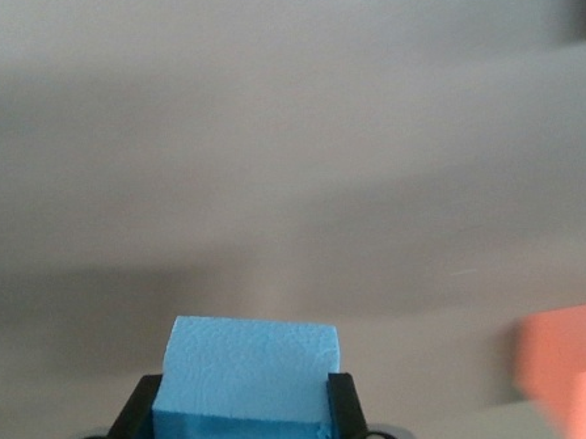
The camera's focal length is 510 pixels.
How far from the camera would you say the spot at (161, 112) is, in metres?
0.252 metres

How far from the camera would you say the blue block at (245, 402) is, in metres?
0.143 metres

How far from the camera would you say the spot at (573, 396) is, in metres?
0.302 metres

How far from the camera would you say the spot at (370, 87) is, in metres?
0.264 metres

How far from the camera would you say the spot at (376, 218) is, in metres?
0.294 metres

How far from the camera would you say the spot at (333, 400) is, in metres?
0.140 metres

